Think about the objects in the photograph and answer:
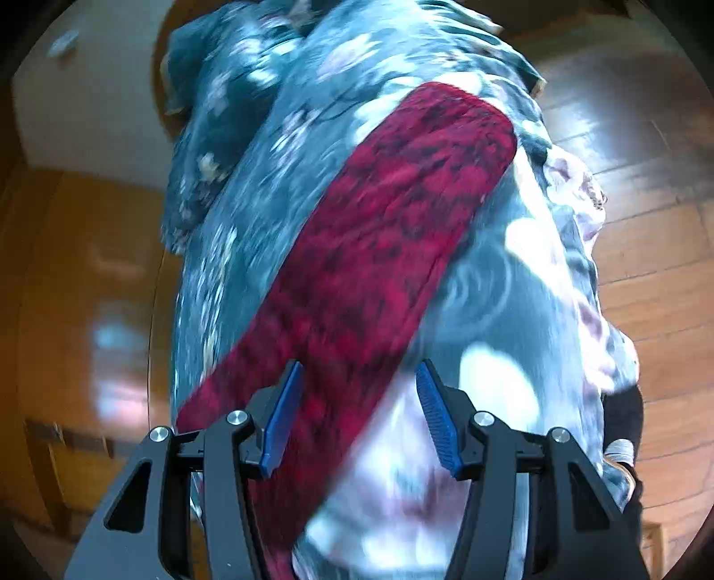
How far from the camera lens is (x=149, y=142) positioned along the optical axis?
131.8 centimetres

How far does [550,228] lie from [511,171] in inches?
1.88

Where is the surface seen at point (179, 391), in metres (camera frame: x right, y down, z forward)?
(-0.627, 0.330, 0.780)

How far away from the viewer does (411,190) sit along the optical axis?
0.162m

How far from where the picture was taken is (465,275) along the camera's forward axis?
15.0 centimetres

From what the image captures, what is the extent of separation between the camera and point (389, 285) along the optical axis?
0.523 ft

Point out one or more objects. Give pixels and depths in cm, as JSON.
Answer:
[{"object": "red sleeve", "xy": [379, 250], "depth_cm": 16.7}, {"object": "bedspread", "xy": [513, 277], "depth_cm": 13.9}]

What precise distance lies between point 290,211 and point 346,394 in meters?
0.195

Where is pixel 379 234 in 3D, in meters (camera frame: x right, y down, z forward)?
(0.014, -0.040, 0.169)

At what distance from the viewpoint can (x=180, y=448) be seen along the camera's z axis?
0.209 ft

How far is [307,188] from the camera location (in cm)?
25.4

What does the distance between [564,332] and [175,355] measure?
4.160 feet

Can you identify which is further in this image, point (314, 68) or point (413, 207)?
point (314, 68)

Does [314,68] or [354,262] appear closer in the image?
[354,262]

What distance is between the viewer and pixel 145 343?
66.84 inches

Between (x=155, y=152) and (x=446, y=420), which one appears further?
(x=155, y=152)

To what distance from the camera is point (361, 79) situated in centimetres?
22.4

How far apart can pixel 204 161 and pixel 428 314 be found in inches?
30.70
